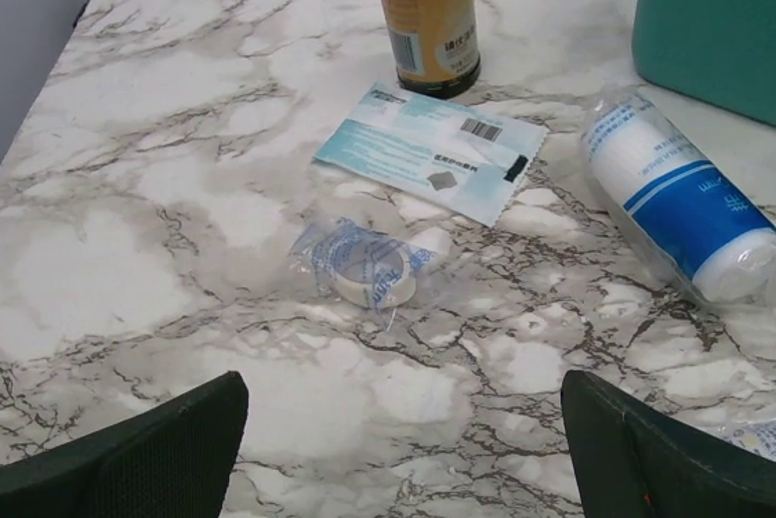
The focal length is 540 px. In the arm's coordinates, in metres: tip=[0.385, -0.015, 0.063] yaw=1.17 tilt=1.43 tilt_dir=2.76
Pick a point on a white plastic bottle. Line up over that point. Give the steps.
White plastic bottle: pixel (724, 246)
Going straight down, the gripper lands at: (431, 444)
Gap right in the picture ≈ 0.101 m
Gap up in the picture ≈ 0.045 m
Picture right, in the arm's axes = (cos(yaw), sin(yaw)) = (cos(1.17), sin(1.17)) = (0.390, 0.921)
Picture up, in the arm's axes = (-sin(yaw), cos(yaw)) = (-0.921, 0.390)
Move = gap right × picture right + gap up × picture up = 0.101 × (0.390, 0.921) + 0.045 × (-0.921, 0.390) = (-0.002, 0.111) m
New position = tip + move = (0.385, -0.015) + (-0.002, 0.111) = (0.383, 0.096) m
Length of the move = √((-0.002)² + 0.111²) = 0.111 m
Already lined up (within 0.02 m)? 0.111 ≥ 0.02, so no
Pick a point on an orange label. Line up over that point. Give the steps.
Orange label: pixel (432, 32)
Going straight down, the gripper lands at: (431, 444)
Gap right in the picture ≈ 0.009 m
Gap up in the picture ≈ 0.178 m
Picture right, in the arm's axes = (cos(yaw), sin(yaw)) = (cos(1.17), sin(1.17)) = (0.390, 0.921)
Picture up, in the arm's axes = (-sin(yaw), cos(yaw)) = (-0.921, 0.390)
Move = gap right × picture right + gap up × picture up = 0.009 × (0.390, 0.921) + 0.178 × (-0.921, 0.390) = (-0.160, 0.078) m
New position = tip + move = (0.385, -0.015) + (-0.160, 0.078) = (0.225, 0.063) m
Length of the move = √((-0.160)² + 0.078²) = 0.178 m
Already lined up (within 0.02 m)? 0.178 ≥ 0.02, so no
